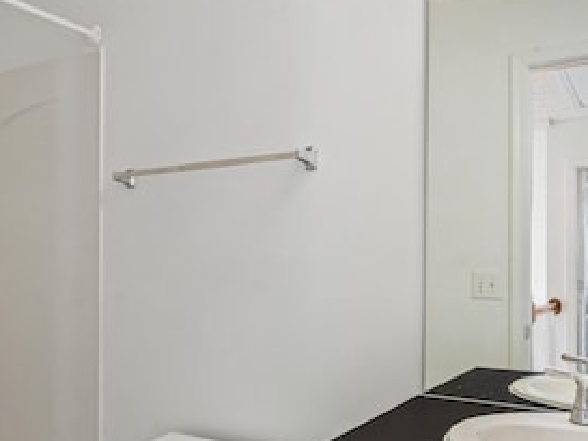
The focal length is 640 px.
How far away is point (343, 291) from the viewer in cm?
166

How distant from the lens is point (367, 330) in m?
1.63

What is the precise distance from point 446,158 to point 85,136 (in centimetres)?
120

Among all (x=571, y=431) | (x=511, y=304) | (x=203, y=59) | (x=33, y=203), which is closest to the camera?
(x=571, y=431)

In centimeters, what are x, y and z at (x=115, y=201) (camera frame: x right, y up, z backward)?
(-59, 6, -205)

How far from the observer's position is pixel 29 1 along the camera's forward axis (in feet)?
7.67

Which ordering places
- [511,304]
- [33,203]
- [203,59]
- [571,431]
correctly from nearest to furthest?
[571,431], [511,304], [203,59], [33,203]

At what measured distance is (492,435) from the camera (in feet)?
4.01

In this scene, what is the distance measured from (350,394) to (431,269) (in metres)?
0.38

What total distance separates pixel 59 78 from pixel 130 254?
716 mm

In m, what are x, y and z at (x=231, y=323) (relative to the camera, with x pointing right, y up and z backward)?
(-0.18, -0.30, -1.80)

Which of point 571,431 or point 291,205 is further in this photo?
point 291,205

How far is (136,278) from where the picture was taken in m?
1.98

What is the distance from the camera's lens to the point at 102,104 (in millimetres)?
2098

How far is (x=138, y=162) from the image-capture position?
2.01 m

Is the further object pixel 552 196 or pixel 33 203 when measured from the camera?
pixel 33 203

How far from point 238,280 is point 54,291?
781 mm

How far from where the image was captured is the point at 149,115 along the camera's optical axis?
1999mm

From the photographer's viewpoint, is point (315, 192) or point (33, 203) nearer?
point (315, 192)

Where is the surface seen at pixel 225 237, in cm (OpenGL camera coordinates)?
(-20, -5, -183)

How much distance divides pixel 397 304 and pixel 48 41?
1556 mm

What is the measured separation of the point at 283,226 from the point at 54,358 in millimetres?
1015

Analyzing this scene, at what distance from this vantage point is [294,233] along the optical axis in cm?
172
